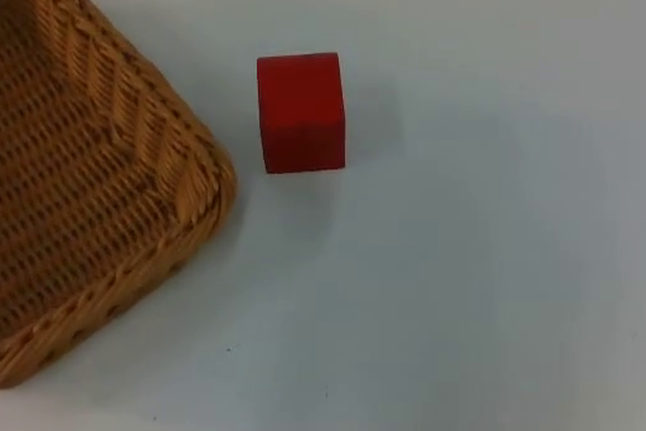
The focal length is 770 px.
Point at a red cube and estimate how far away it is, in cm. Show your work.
Pixel: (301, 112)
Opposite edges: (297, 56), (306, 170)
Apparent size = sqrt((306 - 297)**2 + (170 - 56)**2) = 114 px
True size ~ 6.6 cm
Distance from the camera = focal length * true size / apparent size = 770 * 6.6 / 114 = 44.6 cm
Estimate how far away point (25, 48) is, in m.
0.505
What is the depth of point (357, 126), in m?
0.482
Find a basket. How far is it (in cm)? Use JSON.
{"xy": [69, 179], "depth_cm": 45.9}
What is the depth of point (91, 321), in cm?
40.1
